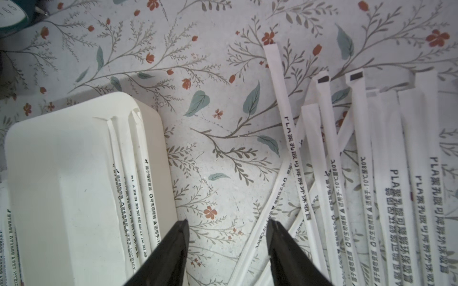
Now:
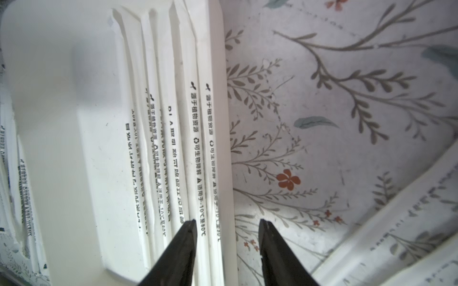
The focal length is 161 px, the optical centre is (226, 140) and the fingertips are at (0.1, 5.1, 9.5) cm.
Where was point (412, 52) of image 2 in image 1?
[253, 139]
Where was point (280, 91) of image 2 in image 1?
[198, 160]
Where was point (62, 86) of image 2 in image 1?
[48, 165]
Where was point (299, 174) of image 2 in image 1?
[215, 208]
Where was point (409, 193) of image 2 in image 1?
[265, 210]
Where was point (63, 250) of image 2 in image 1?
out of view
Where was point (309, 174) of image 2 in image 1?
[221, 207]
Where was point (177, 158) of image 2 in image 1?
[138, 209]
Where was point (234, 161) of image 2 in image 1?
[177, 205]
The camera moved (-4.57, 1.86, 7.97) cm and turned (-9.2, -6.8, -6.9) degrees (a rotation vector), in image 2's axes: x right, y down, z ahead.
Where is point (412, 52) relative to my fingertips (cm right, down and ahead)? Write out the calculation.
Match in image 1: (253, 139)
Lens distortion: small
With the camera's turn undone = (253, 139) rotated by (9.2, 6.8, 6.9) degrees = (275, 117)
Shift in x = 275 - 412 = -137 px
Pixels from centre = 275 - 226 = 49 px
Depth = (focal length × move right - pixels from centre × move ahead) / shift = (161 × (-4.57) - 49 × 7.97) / (-137) = (-735.77 - 390.53) / (-137) = -1126.3 / (-137) = 8.2 cm
Right of the camera ≈ 9.5 cm
Down from the camera ≈ -4.2 cm
Offset = (right, down, depth) - fingertips = (9.5, -4.2, 8.2) - (0.1, 5.1, 9.5) = (9.4, -9.3, -1.3) cm
If I closed now, would that point be between the fingertips? no
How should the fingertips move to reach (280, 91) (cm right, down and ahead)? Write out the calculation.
Match in image 1: (198, 160)
Lens distortion: small
With the camera's turn undone = (198, 160) rotated by (9.2, 6.8, 6.9) degrees = (217, 132)
Shift in x = 217 - 280 = -63 px
Pixels from centre = 217 - 226 = -9 px
Depth = (focal length × move right - pixels from centre × move ahead) / shift = (161 × (-4.57) - (-9) × 7.97) / (-63) = (-735.77 - (-71.73)) / (-63) = -664.04 / (-63) = 10.5 cm
Right of the camera ≈ 3.5 cm
Down from the camera ≈ -3.0 cm
Offset = (right, down, depth) - fingertips = (3.5, -3.0, 10.5) - (0.1, 5.1, 9.5) = (3.4, -8.1, 1.0) cm
If I closed now, would that point be between the fingertips? no
